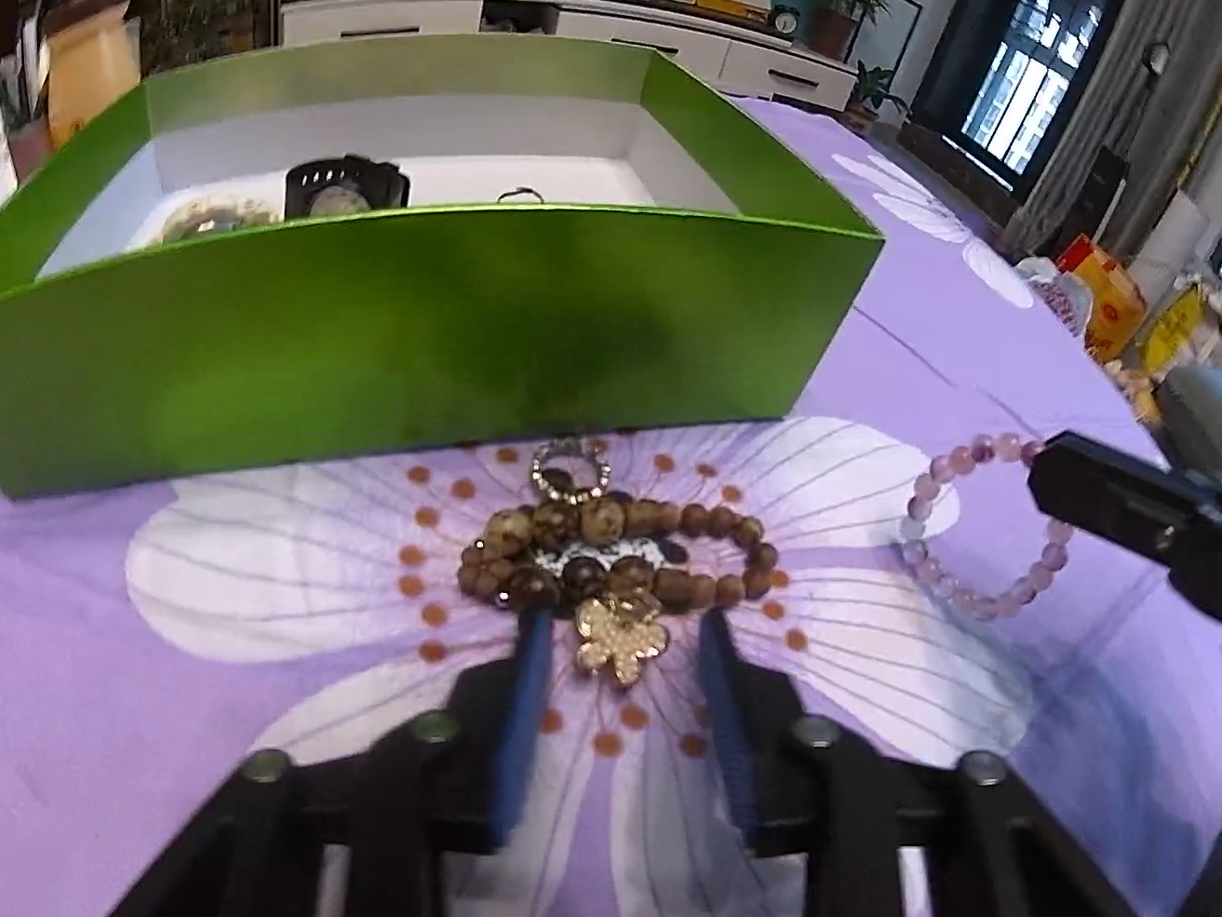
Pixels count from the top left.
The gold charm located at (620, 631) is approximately 19 millimetres in width.
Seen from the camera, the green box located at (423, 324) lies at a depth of 118 millimetres.
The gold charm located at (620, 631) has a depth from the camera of 123 millimetres.
